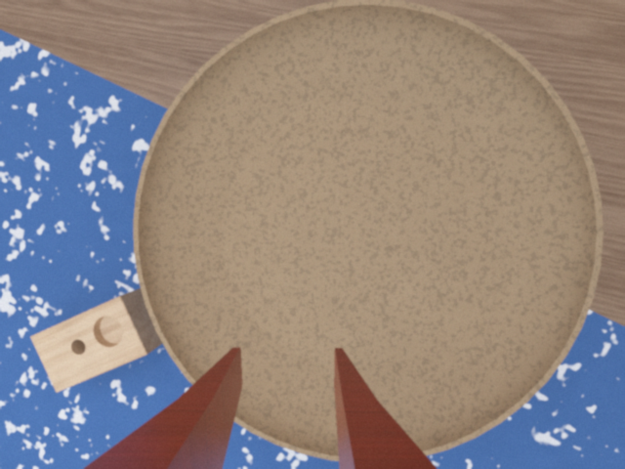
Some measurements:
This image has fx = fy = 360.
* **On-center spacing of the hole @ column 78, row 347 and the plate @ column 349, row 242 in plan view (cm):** 18cm
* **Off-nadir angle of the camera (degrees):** 8 deg
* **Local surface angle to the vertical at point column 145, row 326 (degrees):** 0 deg
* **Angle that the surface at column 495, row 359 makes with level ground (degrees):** 31 deg
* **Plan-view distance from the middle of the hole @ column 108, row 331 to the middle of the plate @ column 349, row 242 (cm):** 16cm
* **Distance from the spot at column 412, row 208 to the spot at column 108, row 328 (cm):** 20cm
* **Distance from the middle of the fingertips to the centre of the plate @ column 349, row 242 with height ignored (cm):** 5cm
